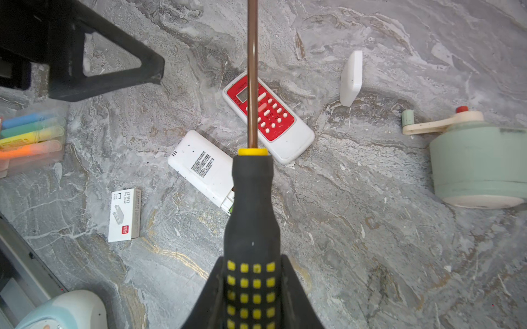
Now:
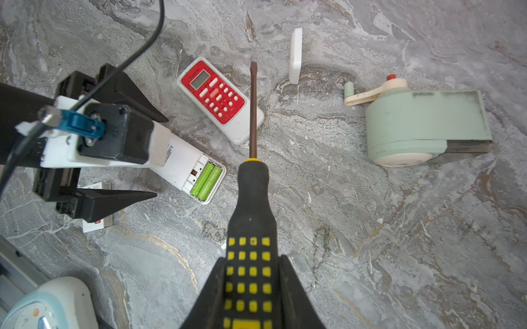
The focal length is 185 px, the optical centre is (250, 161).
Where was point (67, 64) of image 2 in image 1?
[110, 66]
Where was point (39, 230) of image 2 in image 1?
[59, 232]
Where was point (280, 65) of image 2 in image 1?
[330, 85]
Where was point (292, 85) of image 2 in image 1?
[343, 108]
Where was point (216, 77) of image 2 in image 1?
[265, 92]
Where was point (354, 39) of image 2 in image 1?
[411, 66]
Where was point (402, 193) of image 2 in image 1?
[473, 239]
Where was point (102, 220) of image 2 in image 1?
[130, 231]
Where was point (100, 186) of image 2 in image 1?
[132, 193]
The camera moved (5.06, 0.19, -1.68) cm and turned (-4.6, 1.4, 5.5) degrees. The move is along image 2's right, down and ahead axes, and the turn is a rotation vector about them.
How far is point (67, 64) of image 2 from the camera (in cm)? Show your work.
Same point in image 1: (110, 66)
Lens distortion: small, but non-square pixels can throw off triangulation
Estimated depth ≈ 31.7 cm
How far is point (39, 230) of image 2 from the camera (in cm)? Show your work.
Same point in image 1: (59, 232)
Lens distortion: small
Corrected for the turn = (59, 232) rotated by (4.6, -1.4, -5.5) degrees = (63, 235)
Parallax in x = 63 − 39 = 24 px
Pixels from centre = 63 − 250 = -187 px
Depth = (focal length × move right − pixels from centre × move ahead) / parallax = (185 × 5.06 − (-187) × (-1.68)) / 24 = (936.1 − 314.16) / 24 = 621.94 / 24 = 25.9 cm
